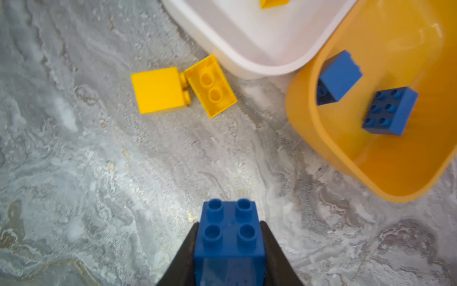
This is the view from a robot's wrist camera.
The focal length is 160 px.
**Is the yellow-orange tub at <397, 36> farther from the camera than the blue brick at <229, 253>, or is it the other way around?**
The yellow-orange tub, it's more distant.

**Tell me if the yellow lego at <203, 74> would slide into a 0.015 m opening without touching the sides. (yes/no)**
No

